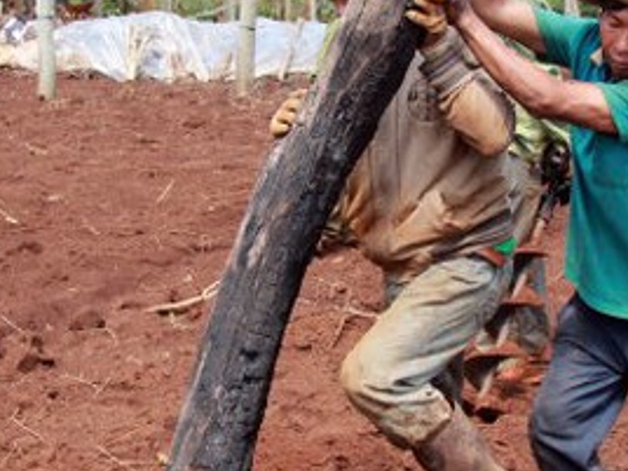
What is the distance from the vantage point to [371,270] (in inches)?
284

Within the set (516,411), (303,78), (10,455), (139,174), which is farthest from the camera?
(303,78)

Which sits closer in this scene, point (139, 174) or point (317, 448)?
point (317, 448)

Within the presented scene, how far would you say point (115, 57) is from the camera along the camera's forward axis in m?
20.0

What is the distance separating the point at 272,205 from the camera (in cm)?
297

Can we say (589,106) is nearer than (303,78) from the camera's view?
Yes

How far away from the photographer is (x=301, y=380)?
559 cm

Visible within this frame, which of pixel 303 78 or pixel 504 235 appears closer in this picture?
pixel 504 235

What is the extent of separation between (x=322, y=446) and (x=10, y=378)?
4.74ft

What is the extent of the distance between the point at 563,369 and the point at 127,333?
298 cm

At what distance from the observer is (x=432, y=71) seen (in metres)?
3.05

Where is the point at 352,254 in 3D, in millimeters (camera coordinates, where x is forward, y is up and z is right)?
(7459, -113, 234)

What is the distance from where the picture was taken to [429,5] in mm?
2879

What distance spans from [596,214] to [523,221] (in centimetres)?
197

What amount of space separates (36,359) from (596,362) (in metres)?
2.86

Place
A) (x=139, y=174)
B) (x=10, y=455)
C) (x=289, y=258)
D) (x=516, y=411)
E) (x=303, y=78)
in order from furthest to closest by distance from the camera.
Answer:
(x=303, y=78)
(x=139, y=174)
(x=516, y=411)
(x=10, y=455)
(x=289, y=258)

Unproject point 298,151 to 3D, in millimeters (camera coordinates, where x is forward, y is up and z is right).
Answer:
(2959, 202, -36)

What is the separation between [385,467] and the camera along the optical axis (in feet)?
14.9

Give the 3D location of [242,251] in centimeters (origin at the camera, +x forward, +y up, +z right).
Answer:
(300, -4, -17)

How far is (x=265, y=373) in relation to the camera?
3.04m

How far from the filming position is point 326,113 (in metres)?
2.94

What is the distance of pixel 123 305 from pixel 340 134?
363 centimetres

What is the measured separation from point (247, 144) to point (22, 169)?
2.50 meters
